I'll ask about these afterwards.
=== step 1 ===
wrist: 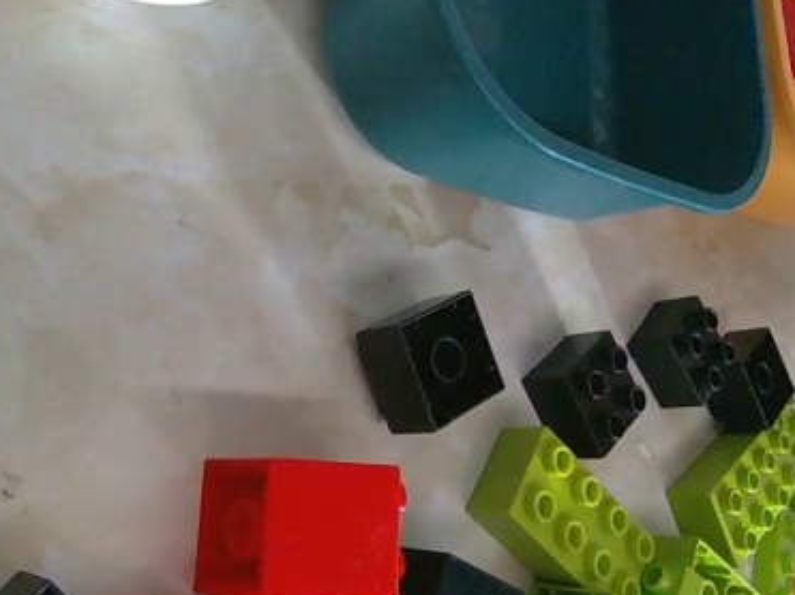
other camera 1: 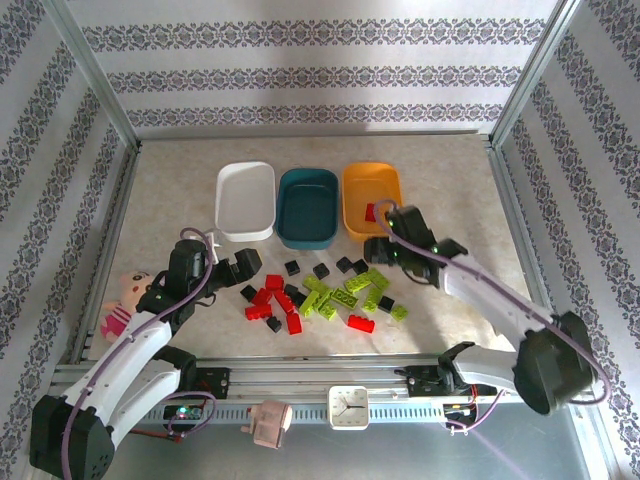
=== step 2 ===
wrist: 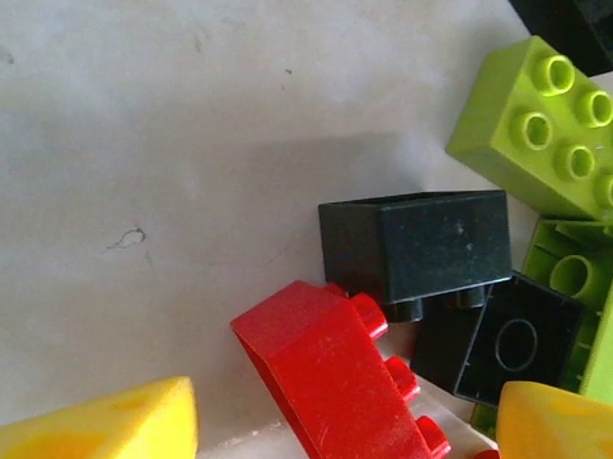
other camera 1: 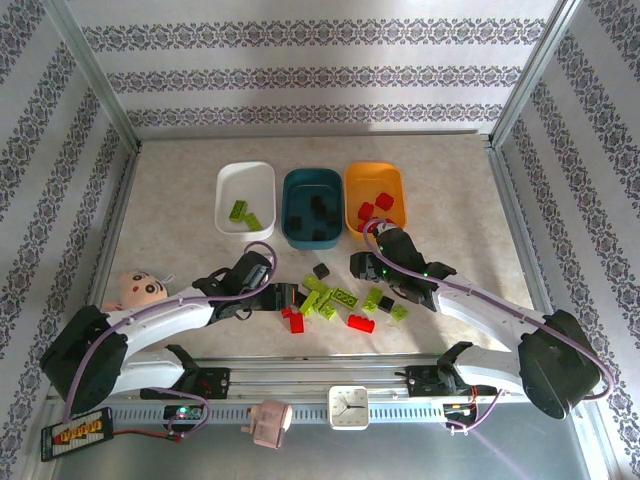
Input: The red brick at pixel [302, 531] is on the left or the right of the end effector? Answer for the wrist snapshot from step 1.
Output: left
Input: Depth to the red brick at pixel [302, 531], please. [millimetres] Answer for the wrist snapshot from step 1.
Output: 189 millimetres
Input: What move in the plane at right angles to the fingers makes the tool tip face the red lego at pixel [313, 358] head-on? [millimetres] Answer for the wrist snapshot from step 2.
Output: left by 6 millimetres and up by 8 millimetres
